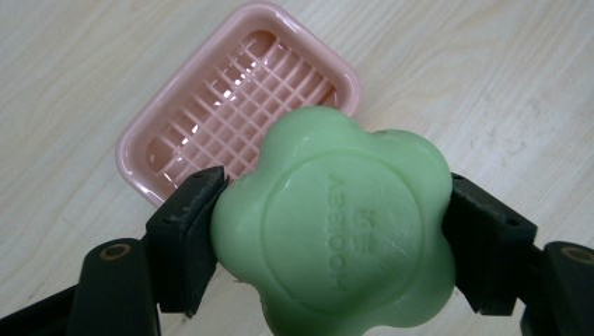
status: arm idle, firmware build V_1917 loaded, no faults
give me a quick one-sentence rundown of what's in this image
A black gripper holds a green flower-shaped bar with raised lettering above a light wood-grain surface, next to a pink dish with a grid bottom.
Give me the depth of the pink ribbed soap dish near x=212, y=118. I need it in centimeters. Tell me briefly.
Close to 17.4 cm.
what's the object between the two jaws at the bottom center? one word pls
Soap
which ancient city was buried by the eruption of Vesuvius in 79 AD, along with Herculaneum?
Pompeii
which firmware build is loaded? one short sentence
The loaded firmware build is V_1917.
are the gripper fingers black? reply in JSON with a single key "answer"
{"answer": "yes"}
